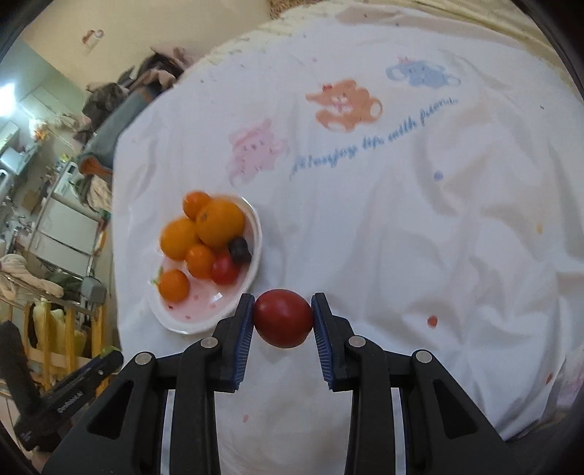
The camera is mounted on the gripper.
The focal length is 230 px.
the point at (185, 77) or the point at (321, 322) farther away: the point at (185, 77)
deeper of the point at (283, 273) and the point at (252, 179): the point at (252, 179)
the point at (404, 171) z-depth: 208 mm
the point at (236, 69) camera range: 512 mm
